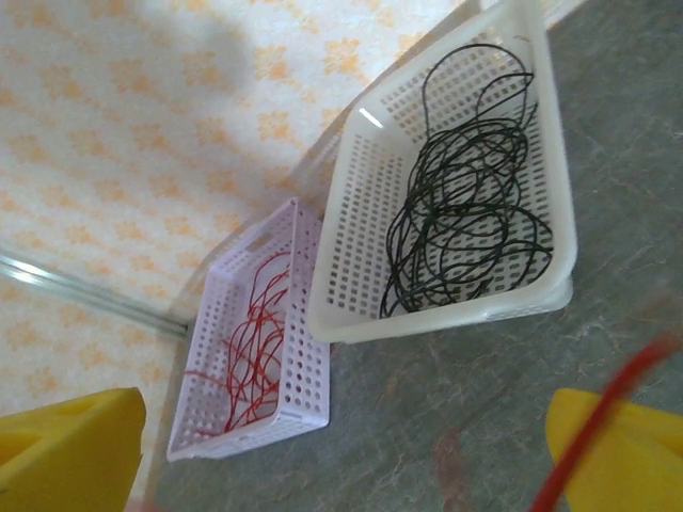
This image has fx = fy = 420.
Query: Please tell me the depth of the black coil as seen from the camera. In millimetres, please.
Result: 470
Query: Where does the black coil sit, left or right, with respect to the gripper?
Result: right
